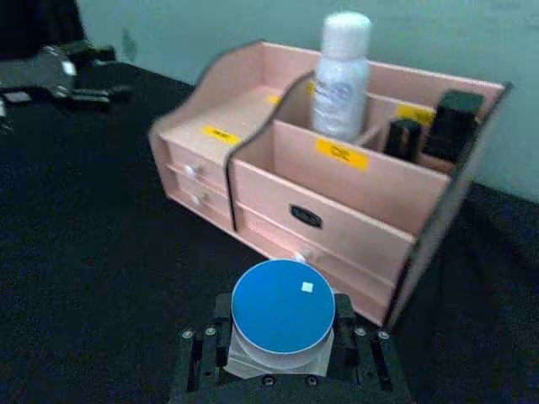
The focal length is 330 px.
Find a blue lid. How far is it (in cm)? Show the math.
Location: (263, 309)
Endpoints: (232, 306), (334, 306)
Apparent size = 334 - 232 = 102 px
Physical size ≈ 4.5 cm
Depth = focal length × physical size / apparent size = 330 × 4.5 / 102 = 14.6 cm
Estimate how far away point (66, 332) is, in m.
0.27
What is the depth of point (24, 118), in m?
0.59
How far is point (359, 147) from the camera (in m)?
0.27
